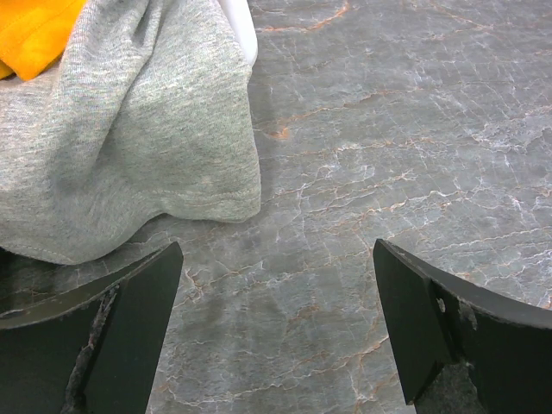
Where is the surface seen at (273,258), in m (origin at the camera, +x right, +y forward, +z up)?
(-0.005, 0.227, -0.033)

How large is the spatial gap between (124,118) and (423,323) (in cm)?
14.1

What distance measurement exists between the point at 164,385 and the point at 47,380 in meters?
0.14

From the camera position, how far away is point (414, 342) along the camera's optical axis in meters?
0.11

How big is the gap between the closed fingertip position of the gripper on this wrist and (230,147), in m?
0.06

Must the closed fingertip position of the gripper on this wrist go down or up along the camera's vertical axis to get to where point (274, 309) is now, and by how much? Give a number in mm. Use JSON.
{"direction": "down", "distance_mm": 44}

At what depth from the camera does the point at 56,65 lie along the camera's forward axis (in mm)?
158

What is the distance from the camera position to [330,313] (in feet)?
0.69

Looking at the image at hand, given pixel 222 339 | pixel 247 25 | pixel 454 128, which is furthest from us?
pixel 454 128

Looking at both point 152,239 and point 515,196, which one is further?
point 515,196

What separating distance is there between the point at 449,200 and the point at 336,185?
0.285 feet

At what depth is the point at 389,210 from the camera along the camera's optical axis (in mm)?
250

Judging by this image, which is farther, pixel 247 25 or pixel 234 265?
pixel 234 265

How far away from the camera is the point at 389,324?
0.432 ft

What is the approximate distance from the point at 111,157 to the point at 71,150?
2.4 centimetres

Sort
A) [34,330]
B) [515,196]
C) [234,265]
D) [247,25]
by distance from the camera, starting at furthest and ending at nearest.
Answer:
[515,196] > [234,265] > [247,25] > [34,330]

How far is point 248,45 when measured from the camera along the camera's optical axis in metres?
0.17

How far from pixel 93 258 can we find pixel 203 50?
12.8cm

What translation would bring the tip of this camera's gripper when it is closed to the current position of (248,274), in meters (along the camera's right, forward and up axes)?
(-0.019, 0.071, -0.024)

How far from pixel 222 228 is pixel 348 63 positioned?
21.4 centimetres

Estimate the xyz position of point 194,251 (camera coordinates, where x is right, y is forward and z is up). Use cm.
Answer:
(-5.8, 22.7, -2.9)

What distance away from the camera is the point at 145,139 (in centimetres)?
15.7

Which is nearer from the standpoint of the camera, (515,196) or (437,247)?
(437,247)

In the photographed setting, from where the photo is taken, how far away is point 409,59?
0.34 meters

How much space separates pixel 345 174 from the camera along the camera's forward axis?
26.5 centimetres

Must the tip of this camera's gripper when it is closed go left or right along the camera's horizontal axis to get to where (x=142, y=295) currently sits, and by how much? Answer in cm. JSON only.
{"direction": "left", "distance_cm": 4.3}

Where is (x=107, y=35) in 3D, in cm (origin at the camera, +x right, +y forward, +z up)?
(-7.5, 14.5, 7.5)
